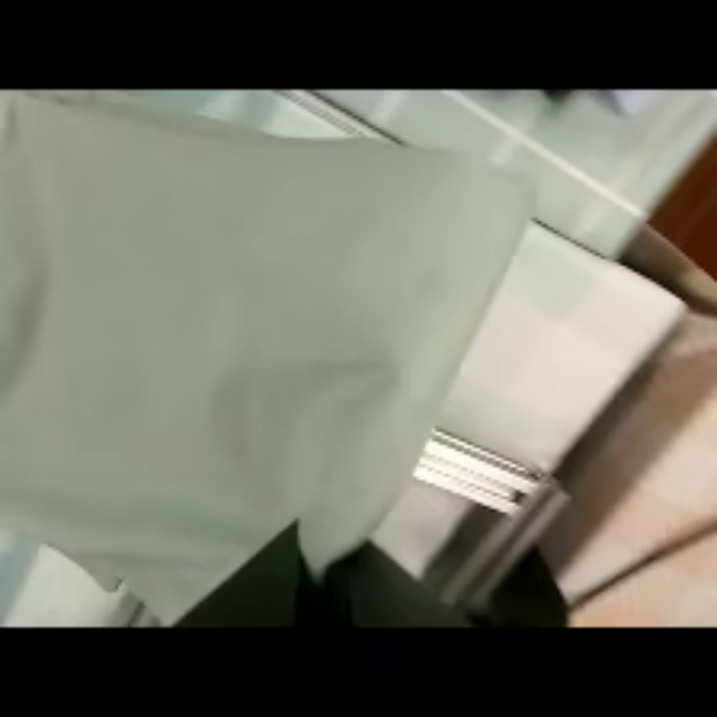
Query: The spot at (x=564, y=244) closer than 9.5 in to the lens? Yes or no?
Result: No
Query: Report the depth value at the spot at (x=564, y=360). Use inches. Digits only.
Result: 15
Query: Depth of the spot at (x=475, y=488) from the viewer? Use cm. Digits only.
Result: 40
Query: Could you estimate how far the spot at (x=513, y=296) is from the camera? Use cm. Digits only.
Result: 36
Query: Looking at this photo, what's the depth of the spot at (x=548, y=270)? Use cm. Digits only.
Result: 35
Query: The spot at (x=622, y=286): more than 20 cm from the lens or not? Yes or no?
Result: Yes
